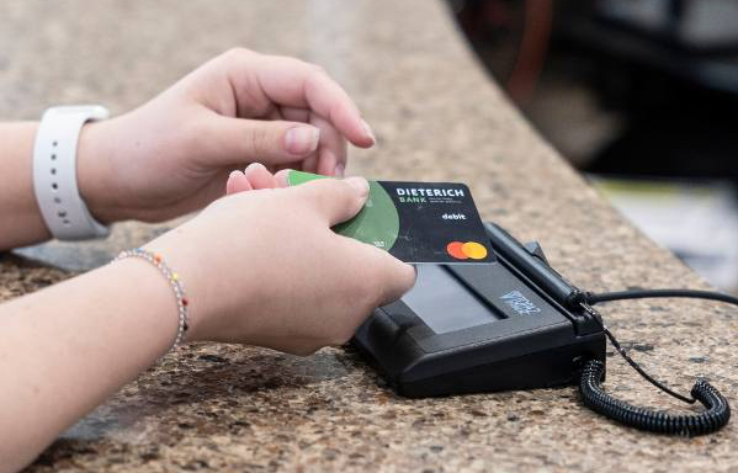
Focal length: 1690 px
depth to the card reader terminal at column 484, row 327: 31 in
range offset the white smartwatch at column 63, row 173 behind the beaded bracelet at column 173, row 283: 8 in
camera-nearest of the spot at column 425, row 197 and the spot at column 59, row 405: the spot at column 59, row 405
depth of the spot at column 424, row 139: 46 in
